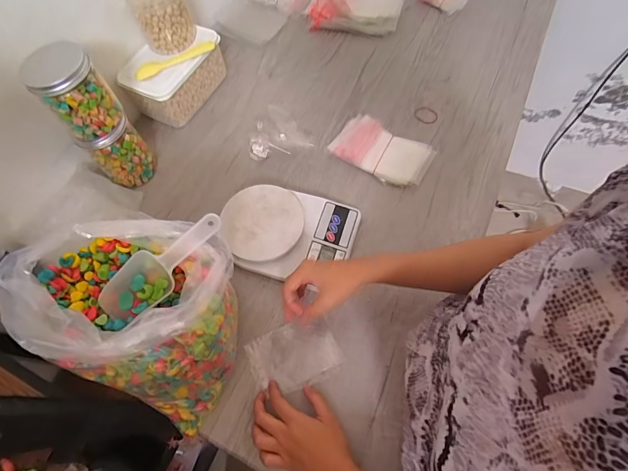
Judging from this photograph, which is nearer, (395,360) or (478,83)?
(395,360)

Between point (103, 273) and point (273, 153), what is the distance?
1.228 ft

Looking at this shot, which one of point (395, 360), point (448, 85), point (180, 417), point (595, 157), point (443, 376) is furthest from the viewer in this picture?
point (595, 157)

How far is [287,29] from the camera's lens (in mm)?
855

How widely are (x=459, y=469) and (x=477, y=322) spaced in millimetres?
103

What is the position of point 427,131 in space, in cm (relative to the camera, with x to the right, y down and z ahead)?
(21.1, -19.6, 68.9)

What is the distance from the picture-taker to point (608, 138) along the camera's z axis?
4.084 feet

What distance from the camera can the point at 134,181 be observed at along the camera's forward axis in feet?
2.125

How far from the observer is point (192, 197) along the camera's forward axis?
0.671m

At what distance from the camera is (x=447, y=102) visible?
2.364 feet

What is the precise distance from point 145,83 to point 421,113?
51.8 centimetres

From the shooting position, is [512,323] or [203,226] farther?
[203,226]

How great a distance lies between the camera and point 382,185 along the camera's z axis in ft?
2.092

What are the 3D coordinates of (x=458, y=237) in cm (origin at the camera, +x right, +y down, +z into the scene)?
(23.0, 0.3, 59.4)

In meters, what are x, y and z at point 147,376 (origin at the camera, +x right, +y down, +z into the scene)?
(-0.170, 0.144, 0.353)

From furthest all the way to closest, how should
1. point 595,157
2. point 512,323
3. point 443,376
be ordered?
point 595,157 > point 443,376 > point 512,323

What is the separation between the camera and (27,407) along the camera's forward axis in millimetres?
366

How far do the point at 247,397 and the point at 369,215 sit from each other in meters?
0.344

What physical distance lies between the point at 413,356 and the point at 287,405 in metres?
0.172

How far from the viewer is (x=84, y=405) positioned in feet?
1.505

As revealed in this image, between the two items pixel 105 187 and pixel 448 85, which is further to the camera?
pixel 448 85

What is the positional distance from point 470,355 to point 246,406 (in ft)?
1.090

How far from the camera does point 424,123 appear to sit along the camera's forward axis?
701mm
